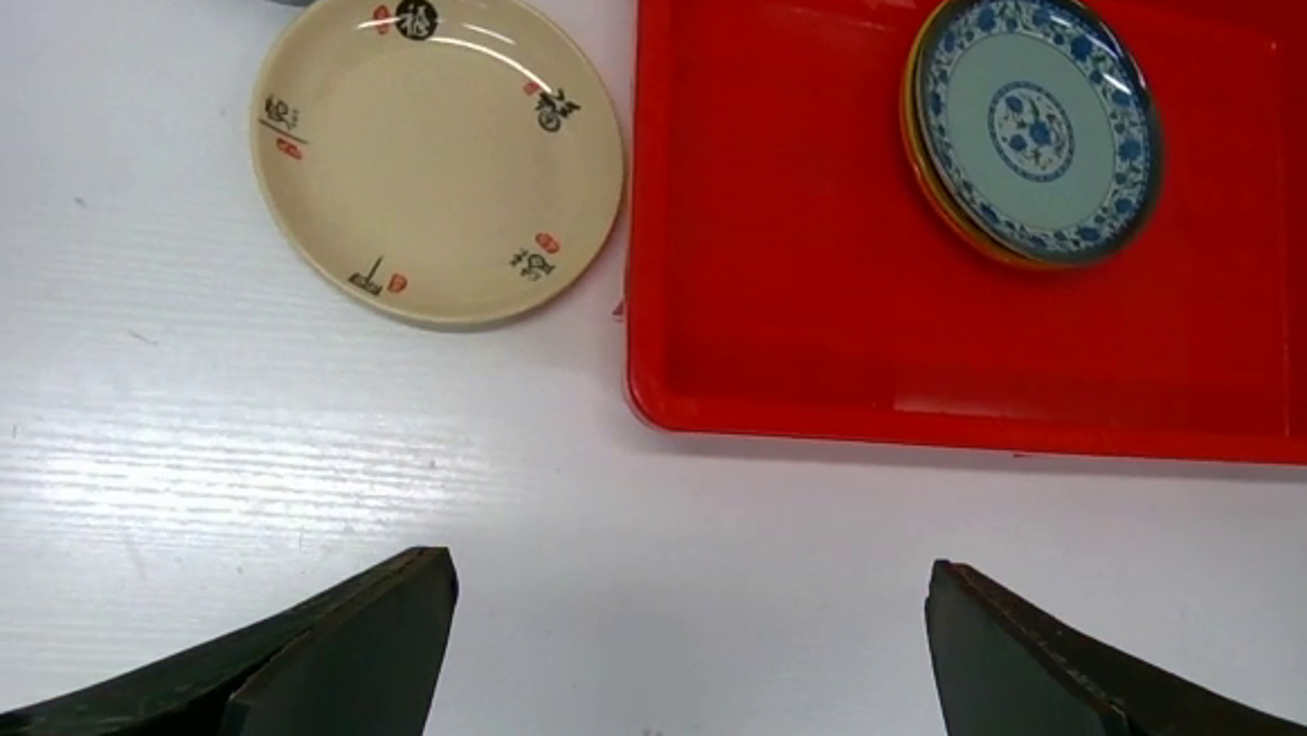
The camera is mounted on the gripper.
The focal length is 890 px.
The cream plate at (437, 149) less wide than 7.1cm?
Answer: no
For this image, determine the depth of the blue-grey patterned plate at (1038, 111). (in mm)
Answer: approximately 454mm
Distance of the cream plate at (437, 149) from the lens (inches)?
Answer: approximately 14.9in
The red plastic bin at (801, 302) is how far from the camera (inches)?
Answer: approximately 16.9in
